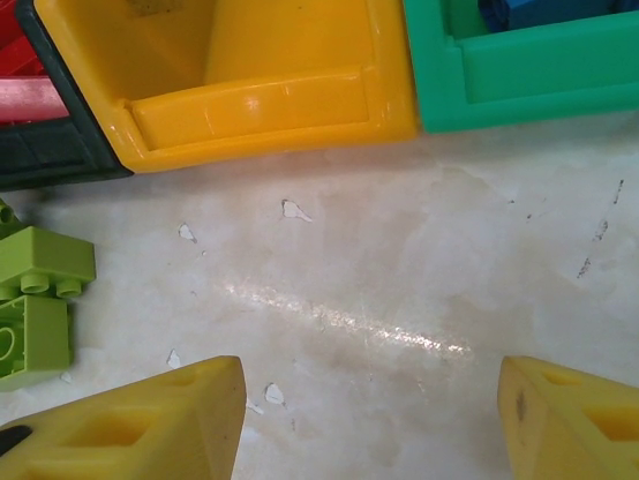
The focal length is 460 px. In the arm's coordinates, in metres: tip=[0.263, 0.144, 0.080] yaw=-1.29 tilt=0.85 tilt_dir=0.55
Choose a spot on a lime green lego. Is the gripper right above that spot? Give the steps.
Lime green lego: at (35, 323)
Going straight down, the gripper lands at: (430, 377)
Error right in the picture ≈ -0.158 m
Error up in the picture ≈ 0.022 m
Picture right, in the arm's axes = (cos(yaw), sin(yaw)) = (cos(-1.29), sin(-1.29)) = (0.277, -0.961)
Picture up, in the arm's axes = (-sin(yaw), cos(yaw)) = (0.961, 0.277)
Move = error right × picture right + error up × picture up = -0.158 × (0.277, -0.961) + 0.022 × (0.961, 0.277) = (-0.023, 0.158) m
New position = tip + move = (0.263, 0.144) + (-0.023, 0.158) = (0.240, 0.302) m
Length of the move = √((-0.023)² + 0.158²) = 0.160 m
Lined up (within 0.02 m)? 0.160 ≥ 0.02, so no
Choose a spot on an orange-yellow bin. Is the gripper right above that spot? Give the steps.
Orange-yellow bin: at (201, 64)
Going straight down, the gripper lands at: (430, 377)
Error right in the picture ≈ -0.104 m
Error up in the picture ≈ 0.145 m
Picture right, in the arm's axes = (cos(yaw), sin(yaw)) = (cos(-1.29), sin(-1.29)) = (0.277, -0.961)
Picture up, in the arm's axes = (-sin(yaw), cos(yaw)) = (0.961, 0.277)
Move = error right × picture right + error up × picture up = -0.104 × (0.277, -0.961) + 0.145 × (0.961, 0.277) = (0.111, 0.140) m
New position = tip + move = (0.263, 0.144) + (0.111, 0.140) = (0.374, 0.284) m
Length of the move = √(0.111² + 0.140²) = 0.179 m
Lined up (within 0.02 m)? 0.179 ≥ 0.02, so no
